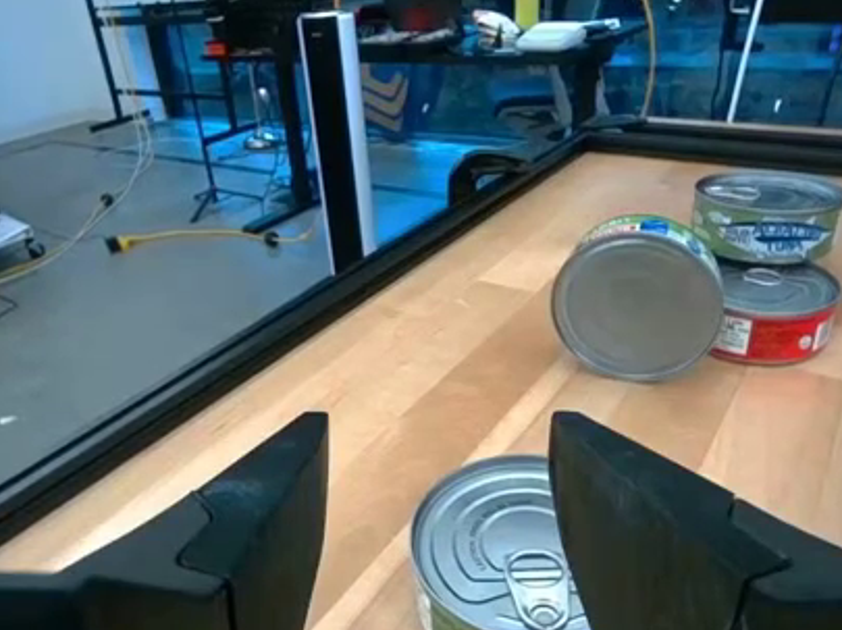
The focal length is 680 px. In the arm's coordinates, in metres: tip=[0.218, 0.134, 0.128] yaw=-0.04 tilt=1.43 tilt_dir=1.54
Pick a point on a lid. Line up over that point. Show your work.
Lid: pixel (487, 545)
Spot straight below the gripper: below the image
Error right in the image ≈ 0.016 m
Error up in the image ≈ 0.085 m
Image right, in the arm's axes = (cos(yaw), sin(yaw)) = (cos(-0.04), sin(-0.04)) = (0.999, -0.040)
Image up, in the arm's axes = (-sin(yaw), cos(yaw)) = (0.040, 0.999)
Move = error right · image right + error up · image up = 0.016 · (0.999, -0.040) + 0.085 · (0.040, 0.999) = (0.019, 0.084) m
New position = tip + move = (0.218, 0.134) + (0.019, 0.084) = (0.237, 0.218) m
Distance to move = √(0.019² + 0.084²) = 0.086 m
Lined up before moving (within 0.02 m)? 0.086 ≥ 0.02, so no
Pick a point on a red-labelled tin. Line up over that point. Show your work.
Red-labelled tin: pixel (782, 298)
Spot straight below the gripper: below the image
Error right in the image ≈ 0.199 m
Error up in the image ≈ 0.245 m
Image right, in the arm's axes = (cos(yaw), sin(yaw)) = (cos(-0.04), sin(-0.04)) = (0.999, -0.040)
Image up, in the arm's axes = (-sin(yaw), cos(yaw)) = (0.040, 0.999)
Move = error right · image right + error up · image up = 0.199 · (0.999, -0.040) + 0.245 · (0.040, 0.999) = (0.209, 0.237) m
New position = tip + move = (0.218, 0.134) + (0.209, 0.237) = (0.427, 0.371) m
Distance to move = √(0.209² + 0.237²) = 0.316 m
Lined up before moving (within 0.02 m)? 0.316 ≥ 0.02, so no
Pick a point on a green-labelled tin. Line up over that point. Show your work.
Green-labelled tin: pixel (764, 211)
Spot straight below the gripper: below the image
Error right in the image ≈ 0.206 m
Error up in the image ≈ 0.290 m
Image right, in the arm's axes = (cos(yaw), sin(yaw)) = (cos(-0.04), sin(-0.04)) = (0.999, -0.040)
Image up, in the arm's axes = (-sin(yaw), cos(yaw)) = (0.040, 0.999)
Move = error right · image right + error up · image up = 0.206 · (0.999, -0.040) + 0.290 · (0.040, 0.999) = (0.217, 0.281) m
New position = tip + move = (0.218, 0.134) + (0.217, 0.281) = (0.435, 0.415) m
Distance to move = √(0.217² + 0.281²) = 0.355 m
Lined up before moving (within 0.02 m)? 0.355 ≥ 0.02, so no
